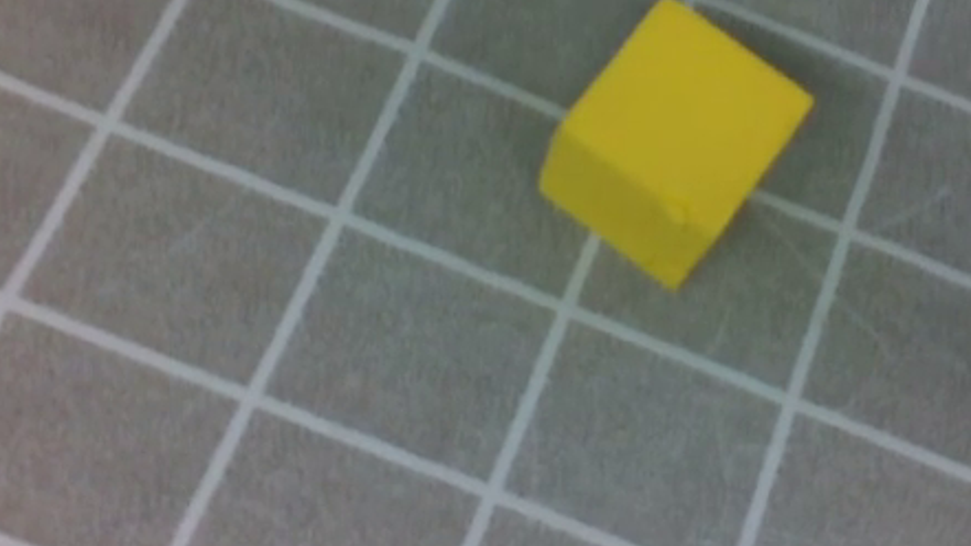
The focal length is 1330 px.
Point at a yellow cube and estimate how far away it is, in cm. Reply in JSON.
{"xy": [674, 139], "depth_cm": 23.3}
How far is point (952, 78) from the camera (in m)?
0.286
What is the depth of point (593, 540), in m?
0.243
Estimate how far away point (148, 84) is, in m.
0.256
